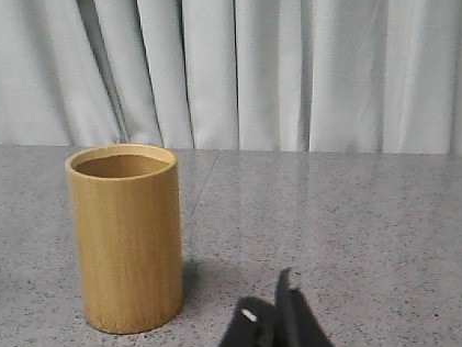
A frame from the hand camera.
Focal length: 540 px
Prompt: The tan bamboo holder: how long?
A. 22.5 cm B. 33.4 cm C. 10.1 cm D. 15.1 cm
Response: D. 15.1 cm

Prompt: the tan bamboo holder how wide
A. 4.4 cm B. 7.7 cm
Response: B. 7.7 cm

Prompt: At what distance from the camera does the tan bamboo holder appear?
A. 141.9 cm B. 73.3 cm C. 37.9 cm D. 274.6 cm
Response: C. 37.9 cm

